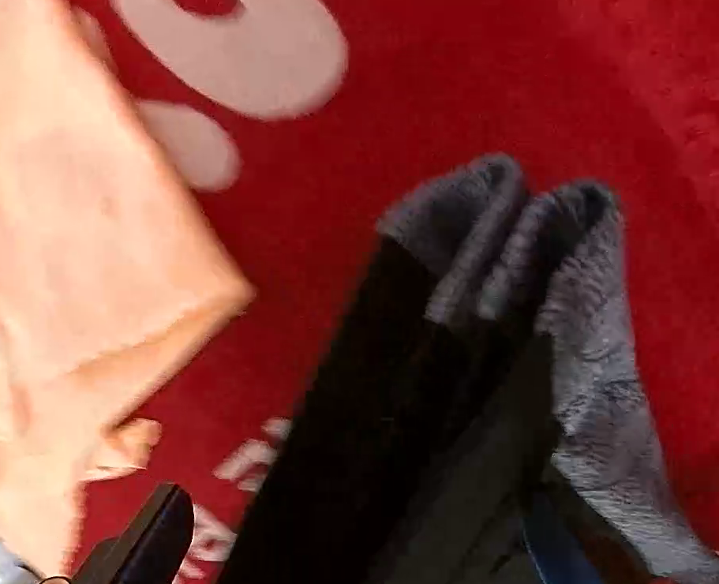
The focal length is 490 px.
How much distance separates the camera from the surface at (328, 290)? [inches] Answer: 7.1 in
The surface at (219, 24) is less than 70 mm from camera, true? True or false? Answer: false
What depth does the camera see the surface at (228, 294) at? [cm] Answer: 17.3 cm
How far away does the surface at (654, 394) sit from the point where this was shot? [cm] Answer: 17.1 cm
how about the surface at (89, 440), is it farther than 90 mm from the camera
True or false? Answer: true
